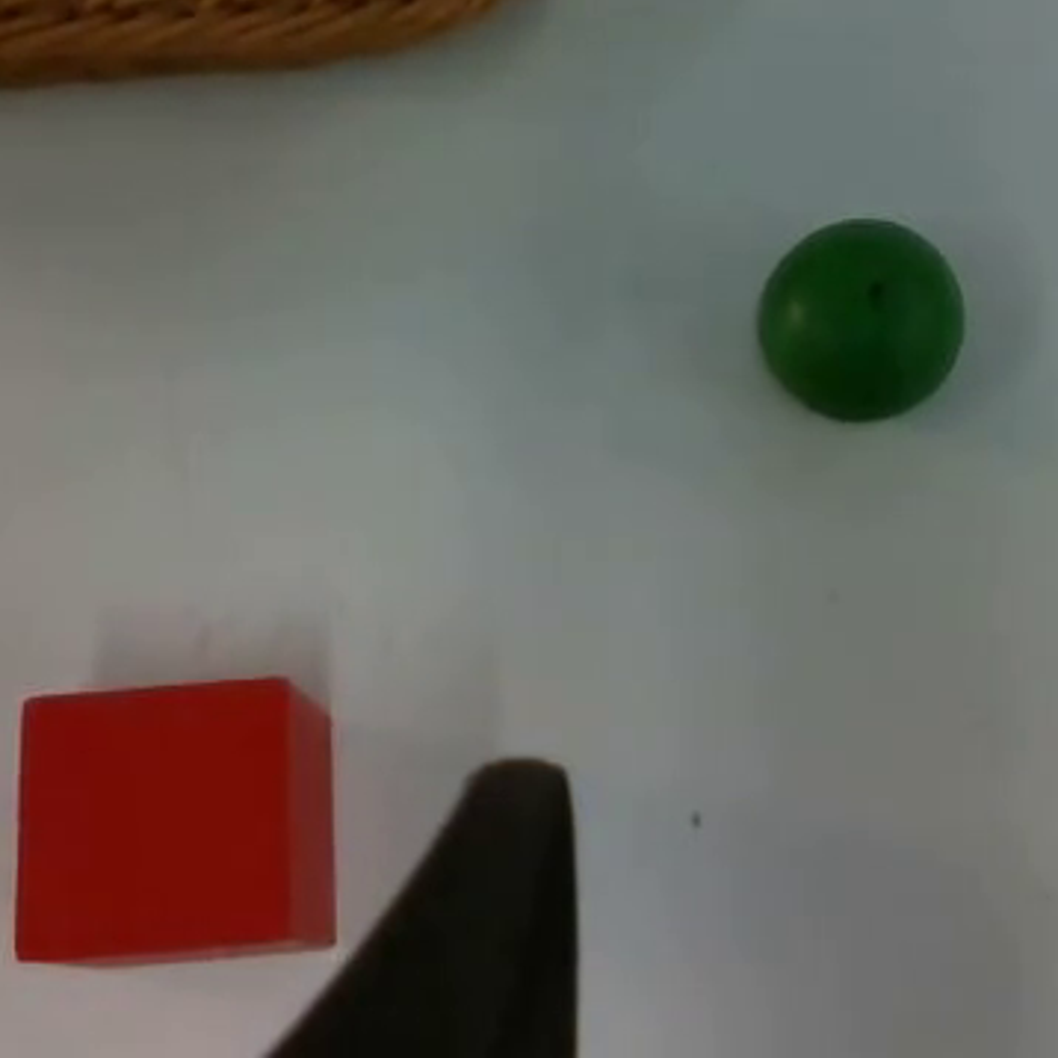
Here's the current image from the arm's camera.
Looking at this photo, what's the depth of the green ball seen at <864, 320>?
About 37.8 cm from the camera.
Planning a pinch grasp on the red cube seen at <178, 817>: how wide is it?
It measures about 6.0 cm.
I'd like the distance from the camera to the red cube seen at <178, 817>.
33.0 cm or so.
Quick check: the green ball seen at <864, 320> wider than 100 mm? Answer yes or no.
no
